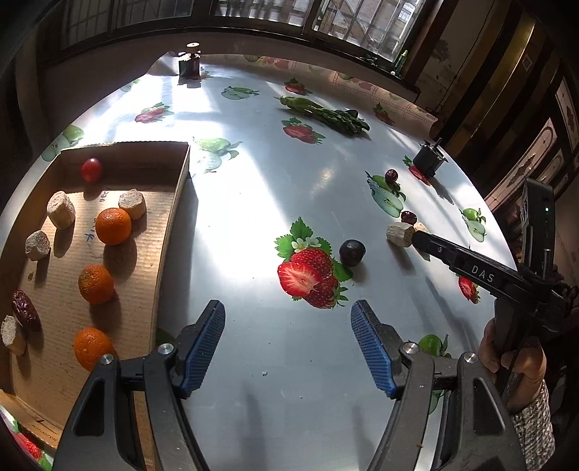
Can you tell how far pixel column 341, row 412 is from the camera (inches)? ~5.4 in.
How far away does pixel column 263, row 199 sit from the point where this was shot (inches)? ~9.2 in.
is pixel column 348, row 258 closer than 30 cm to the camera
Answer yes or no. Yes.
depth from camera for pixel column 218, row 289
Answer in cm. ~17.0 cm.
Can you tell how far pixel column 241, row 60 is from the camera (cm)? ~45.3 cm.
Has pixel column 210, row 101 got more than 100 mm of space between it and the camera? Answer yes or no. Yes.
